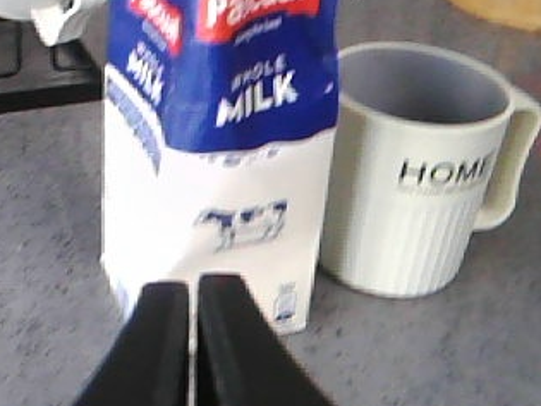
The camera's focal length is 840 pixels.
Question: Depth estimate for pixel column 359, row 116, please. Roughly is fine.
Answer: 14 inches

Question: which is deeper pixel column 146, row 405 or pixel column 139, row 162
Answer: pixel column 139, row 162

Question: Which lies at a shorter distance from the camera: pixel column 433, row 45 or pixel column 270, row 245?
Answer: pixel column 270, row 245

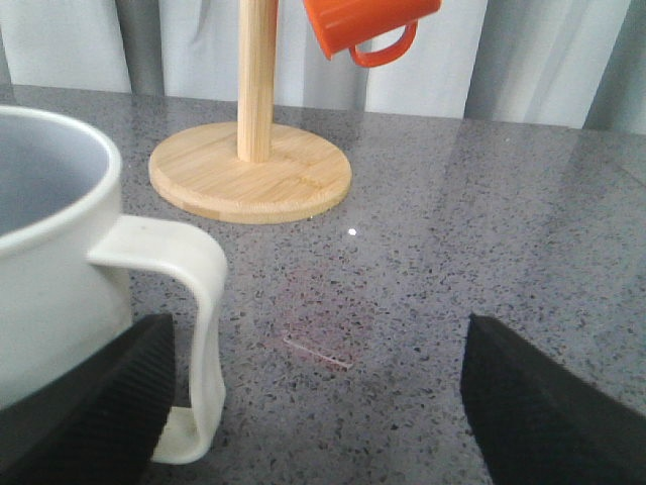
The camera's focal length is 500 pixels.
Question: Depth estimate for pixel column 596, row 98, please. Roughly is fine.
Answer: 20 inches

Question: which is deeper pixel column 634, row 103 or pixel column 565, row 226
Answer: pixel column 634, row 103

Question: Which lies at a shorter distance from the camera: pixel column 634, row 456 or pixel column 566, row 318?
Answer: pixel column 634, row 456

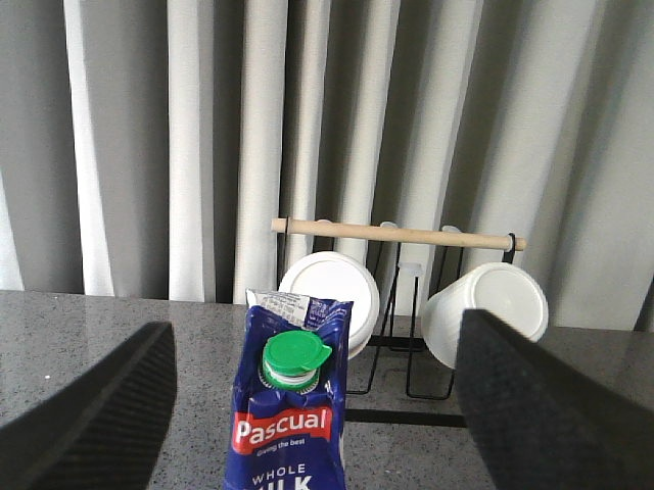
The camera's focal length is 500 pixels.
Question: Depth estimate for pixel column 100, row 83, please. Roughly is fine.
Answer: 22 inches

Question: which is deeper pixel column 528, row 59 or pixel column 488, row 435
Answer: pixel column 528, row 59

Question: Which lies at a shorter distance from the camera: pixel column 209, row 129 or pixel column 493, row 437?
Answer: pixel column 493, row 437

